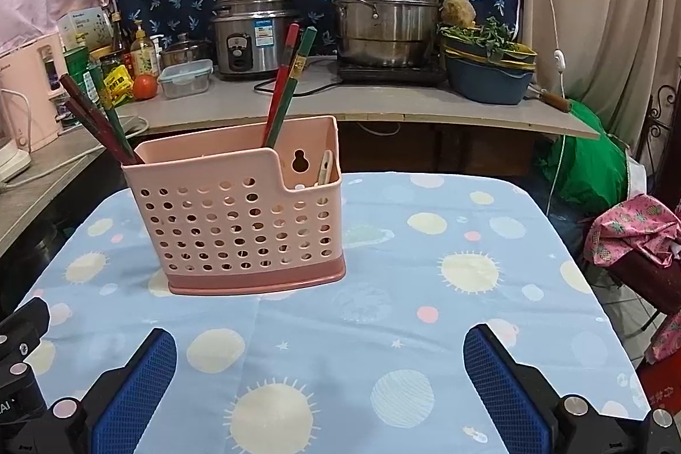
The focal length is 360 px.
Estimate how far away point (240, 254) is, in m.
0.324
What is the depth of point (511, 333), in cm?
27.9
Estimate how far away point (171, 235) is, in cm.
31.0
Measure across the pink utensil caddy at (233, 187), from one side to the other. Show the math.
Physical span ≈ 16.1 cm
Edge pixels: (227, 127), (246, 293)
Span in the image = √((246 - 227)² + (293 - 127)²) = 167 px
